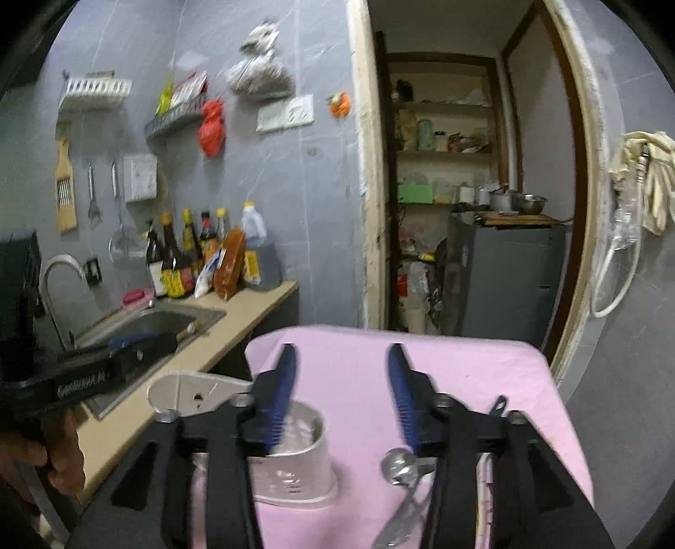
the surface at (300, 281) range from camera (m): 0.80
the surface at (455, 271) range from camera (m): 1.25
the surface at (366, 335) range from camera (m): 0.45
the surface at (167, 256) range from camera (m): 0.67
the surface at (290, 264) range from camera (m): 0.78
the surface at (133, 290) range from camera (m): 0.70
